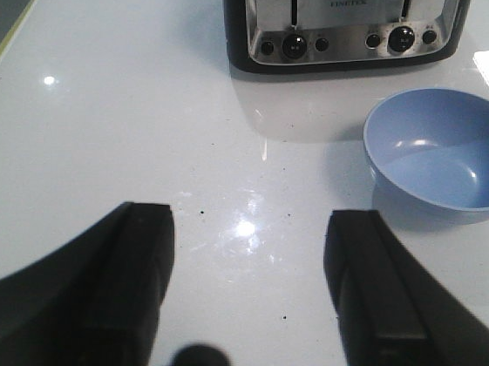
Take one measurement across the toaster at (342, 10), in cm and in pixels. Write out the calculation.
Real size ≈ 25.1 cm
Edges: (224, 10), (466, 10)
Apparent size = 466 - 224 = 242 px
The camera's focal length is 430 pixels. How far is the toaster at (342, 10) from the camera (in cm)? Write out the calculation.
Distance from the camera = focal length * real size / apparent size = 430 * 25.1 / 242 = 44.6 cm
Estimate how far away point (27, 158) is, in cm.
44.9
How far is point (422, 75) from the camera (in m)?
0.49
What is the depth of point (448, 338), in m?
0.07
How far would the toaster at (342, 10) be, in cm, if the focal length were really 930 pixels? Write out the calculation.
Distance from the camera = focal length * real size / apparent size = 930 * 25.1 / 242 = 96.5 cm
